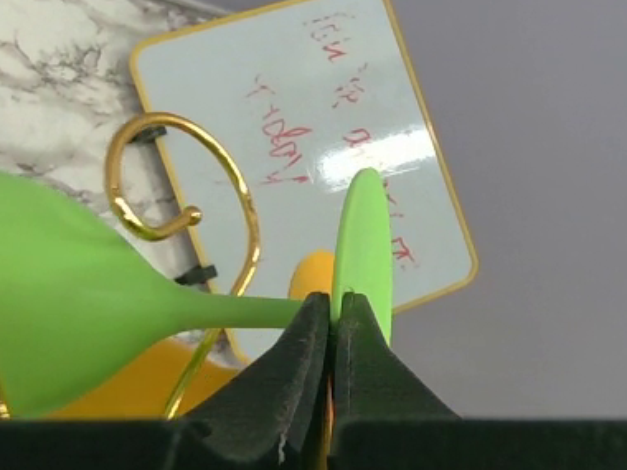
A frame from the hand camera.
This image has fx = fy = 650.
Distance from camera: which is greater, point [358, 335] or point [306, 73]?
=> point [306, 73]
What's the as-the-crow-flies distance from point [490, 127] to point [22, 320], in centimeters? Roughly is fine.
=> 74
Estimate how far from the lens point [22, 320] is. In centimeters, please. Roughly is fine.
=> 16
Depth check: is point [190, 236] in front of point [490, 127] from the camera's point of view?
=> yes
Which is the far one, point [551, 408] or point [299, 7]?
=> point [551, 408]
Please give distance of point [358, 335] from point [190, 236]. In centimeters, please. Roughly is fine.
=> 60
